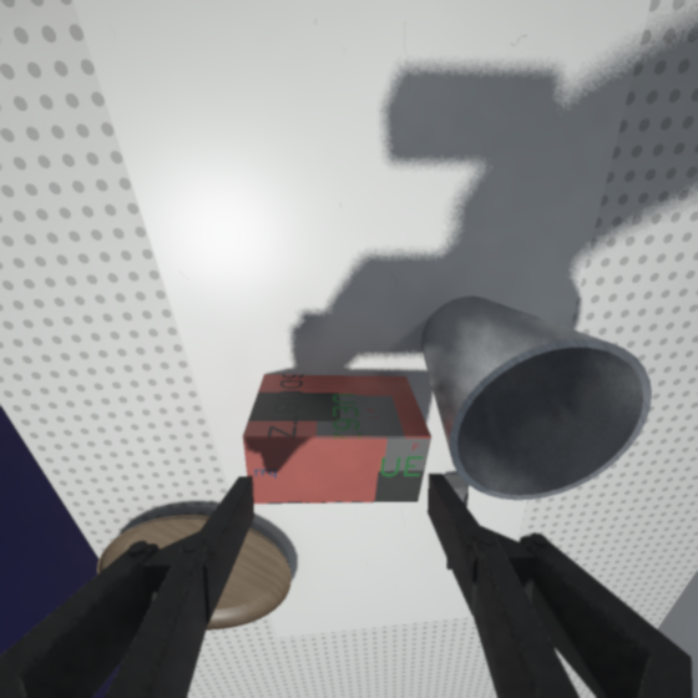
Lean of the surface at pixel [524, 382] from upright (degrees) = 8
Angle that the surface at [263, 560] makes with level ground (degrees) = 0
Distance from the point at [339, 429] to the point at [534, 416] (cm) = 9.6
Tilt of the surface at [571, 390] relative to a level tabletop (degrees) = 82
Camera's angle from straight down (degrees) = 26
